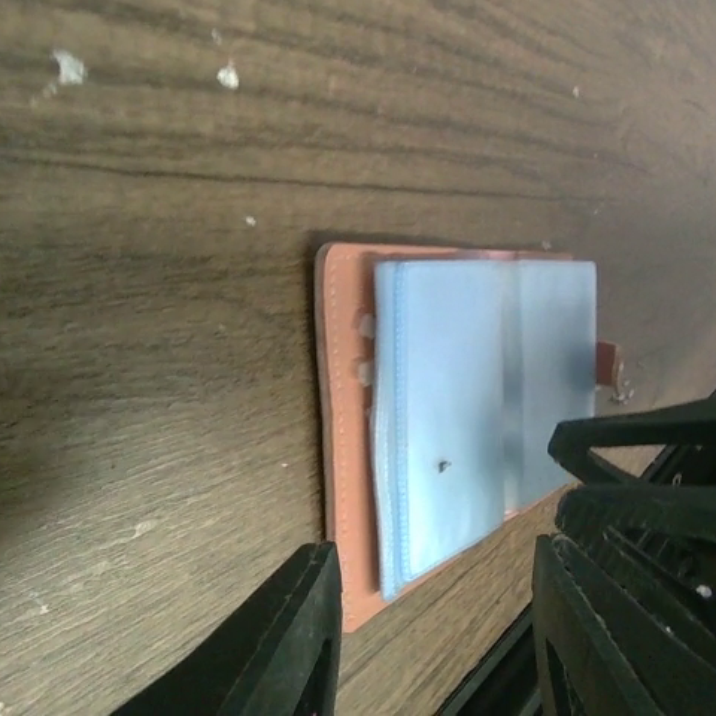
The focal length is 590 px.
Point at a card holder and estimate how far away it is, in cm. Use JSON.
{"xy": [482, 364], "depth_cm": 19.5}
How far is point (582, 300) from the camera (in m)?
0.254
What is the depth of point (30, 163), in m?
0.096
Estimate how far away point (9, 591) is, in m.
0.098
